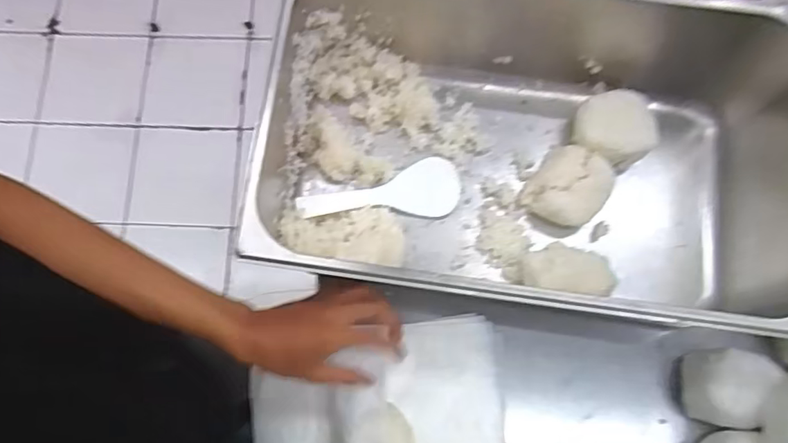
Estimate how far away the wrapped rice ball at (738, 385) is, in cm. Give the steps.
Endpoints: (678, 375), (785, 375)
True size: about 10.8 cm
Size in the image = 785 - 678 = 107 px
Focal length: about 550 px
Depth = focal length * true size / size in the image = 550 * 10.8 / 107 = 55.5 cm
